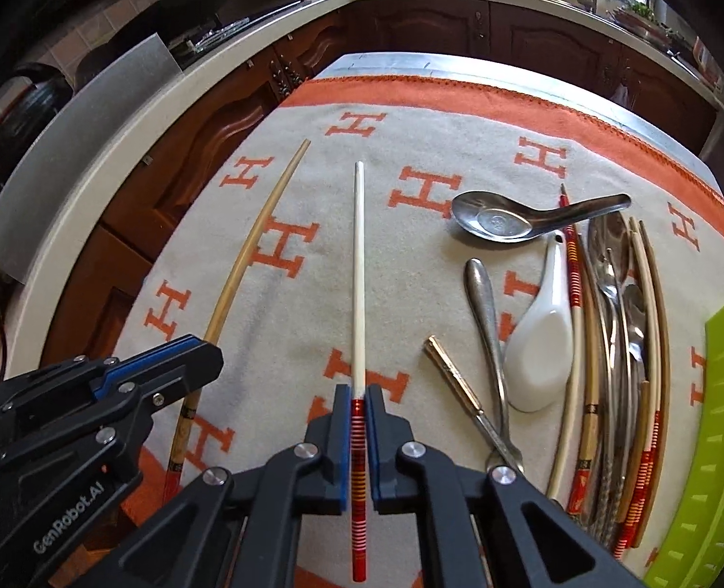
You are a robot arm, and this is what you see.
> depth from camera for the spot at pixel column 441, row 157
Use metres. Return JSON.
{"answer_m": 0.212}
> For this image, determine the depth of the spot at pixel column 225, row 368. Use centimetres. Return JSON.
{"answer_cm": 17.1}
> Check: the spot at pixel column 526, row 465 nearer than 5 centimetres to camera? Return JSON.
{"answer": false}
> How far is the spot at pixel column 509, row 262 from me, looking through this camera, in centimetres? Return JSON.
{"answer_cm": 16.4}
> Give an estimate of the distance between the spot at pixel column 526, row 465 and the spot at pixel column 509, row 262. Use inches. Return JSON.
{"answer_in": 4.6}
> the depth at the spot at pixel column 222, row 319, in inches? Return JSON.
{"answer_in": 5.2}
